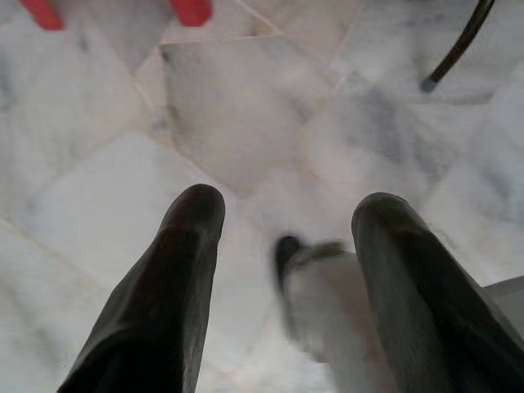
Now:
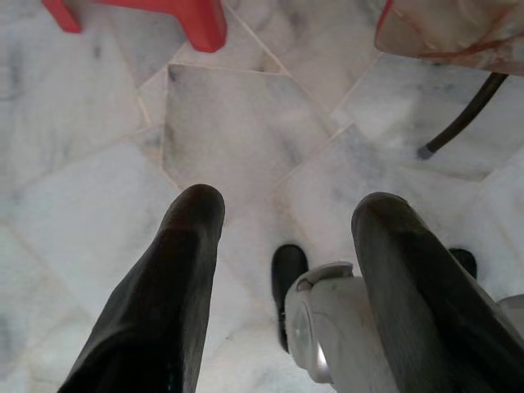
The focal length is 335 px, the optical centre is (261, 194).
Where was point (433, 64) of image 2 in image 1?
out of view
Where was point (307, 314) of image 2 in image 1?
hidden
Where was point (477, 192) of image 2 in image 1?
[485, 114]
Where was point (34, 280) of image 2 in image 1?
[66, 286]
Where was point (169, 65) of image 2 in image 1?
[161, 46]
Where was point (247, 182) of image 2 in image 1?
[262, 147]
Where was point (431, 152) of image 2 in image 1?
[435, 83]
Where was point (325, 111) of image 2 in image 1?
[324, 63]
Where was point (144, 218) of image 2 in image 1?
[165, 201]
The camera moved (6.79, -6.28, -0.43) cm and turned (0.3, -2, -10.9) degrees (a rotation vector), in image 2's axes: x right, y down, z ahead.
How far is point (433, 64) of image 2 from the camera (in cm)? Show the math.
Same point in image 1: out of view, so can't triangulate
Estimated depth ≈ 66.5 cm
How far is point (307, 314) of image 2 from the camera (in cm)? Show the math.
Same point in image 1: hidden, so can't triangulate
Estimated depth ≈ 28.2 cm
